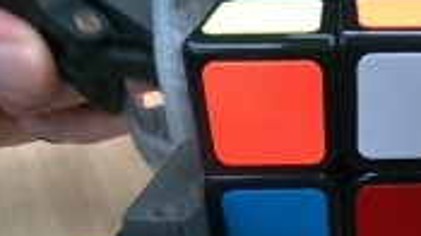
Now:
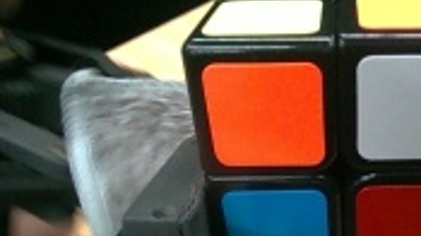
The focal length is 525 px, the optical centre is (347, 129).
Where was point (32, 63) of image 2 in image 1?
moved
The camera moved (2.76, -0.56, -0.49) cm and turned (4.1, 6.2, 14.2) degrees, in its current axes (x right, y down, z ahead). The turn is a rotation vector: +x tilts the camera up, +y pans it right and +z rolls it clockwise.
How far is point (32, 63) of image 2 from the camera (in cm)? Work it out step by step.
Match in image 1: it moved, so can't triangulate
Depth by eye ≈ 18.5 cm
